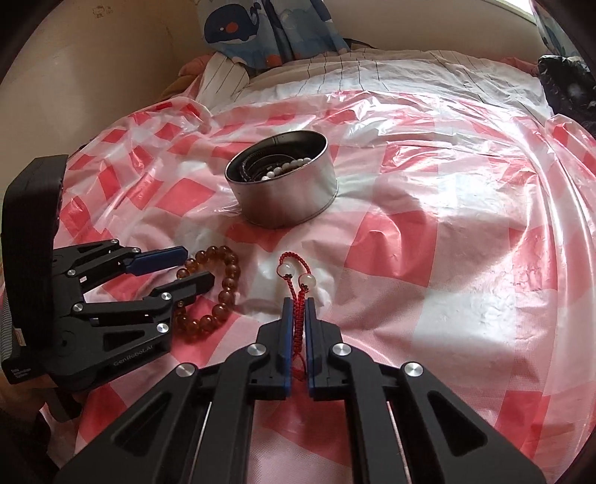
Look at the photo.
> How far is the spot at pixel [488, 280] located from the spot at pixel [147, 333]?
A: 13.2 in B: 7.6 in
B
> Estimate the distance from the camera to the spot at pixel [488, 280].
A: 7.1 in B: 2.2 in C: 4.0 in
C
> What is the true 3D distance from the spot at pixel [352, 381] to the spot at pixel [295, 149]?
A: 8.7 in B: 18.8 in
A
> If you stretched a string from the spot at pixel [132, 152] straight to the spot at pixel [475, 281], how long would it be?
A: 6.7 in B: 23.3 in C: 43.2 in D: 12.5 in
B
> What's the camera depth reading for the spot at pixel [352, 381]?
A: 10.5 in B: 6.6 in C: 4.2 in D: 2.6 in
D
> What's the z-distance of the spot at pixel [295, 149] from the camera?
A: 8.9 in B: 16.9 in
A
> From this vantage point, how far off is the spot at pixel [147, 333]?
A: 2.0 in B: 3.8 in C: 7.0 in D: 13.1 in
B
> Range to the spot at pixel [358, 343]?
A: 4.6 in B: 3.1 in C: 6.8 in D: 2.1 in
A
